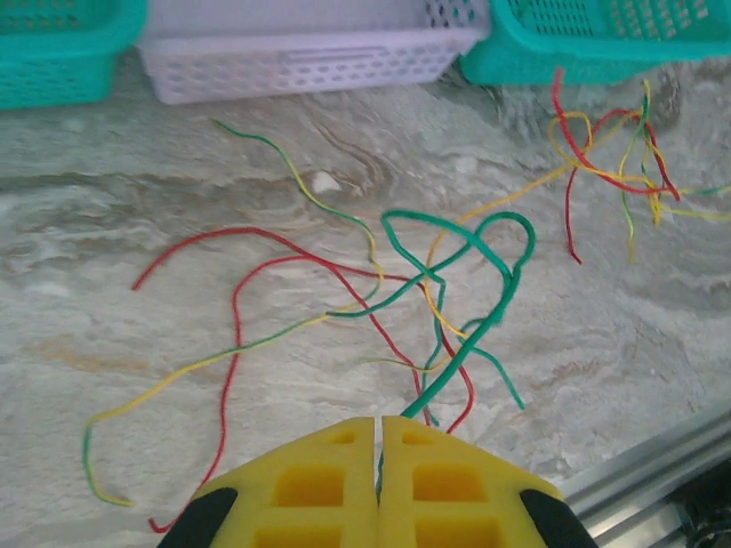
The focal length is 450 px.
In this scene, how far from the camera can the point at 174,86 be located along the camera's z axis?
0.987ft

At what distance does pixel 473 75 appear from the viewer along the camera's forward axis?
1.324ft

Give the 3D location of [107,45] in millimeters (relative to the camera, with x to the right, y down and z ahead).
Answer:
(-132, -115, 222)

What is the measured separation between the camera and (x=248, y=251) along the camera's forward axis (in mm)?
329

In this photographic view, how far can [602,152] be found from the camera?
458 mm

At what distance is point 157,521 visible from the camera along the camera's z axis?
28.0 centimetres

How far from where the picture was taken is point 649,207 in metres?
0.46

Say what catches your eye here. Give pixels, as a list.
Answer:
- green strand (459, 363)

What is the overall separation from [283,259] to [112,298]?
0.384 ft

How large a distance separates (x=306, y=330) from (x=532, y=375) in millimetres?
199

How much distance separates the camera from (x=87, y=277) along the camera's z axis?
29.3 centimetres

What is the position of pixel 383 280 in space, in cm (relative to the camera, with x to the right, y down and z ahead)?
(1.0, 0.4, 35.7)

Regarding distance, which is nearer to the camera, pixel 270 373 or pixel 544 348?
pixel 270 373

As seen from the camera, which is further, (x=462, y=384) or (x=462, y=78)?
(x=462, y=78)

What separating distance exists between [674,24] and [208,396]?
1.757 feet

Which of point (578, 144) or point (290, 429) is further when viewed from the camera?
point (578, 144)

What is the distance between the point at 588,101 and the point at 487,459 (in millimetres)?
493

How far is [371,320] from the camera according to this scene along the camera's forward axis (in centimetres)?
34.8
